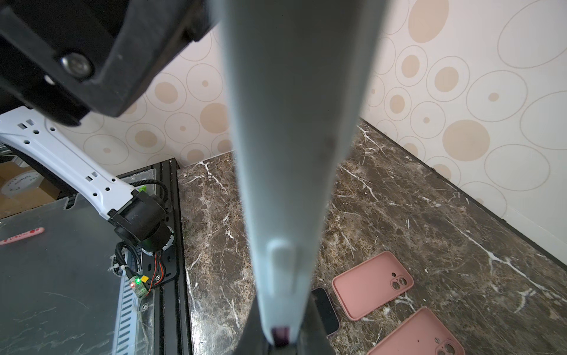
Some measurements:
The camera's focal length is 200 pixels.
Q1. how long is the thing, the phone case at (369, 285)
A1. The actual length of the phone case at (369, 285) is close to 0.152 m.

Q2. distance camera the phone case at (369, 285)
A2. The photo places the phone case at (369, 285) at a depth of 0.392 m.

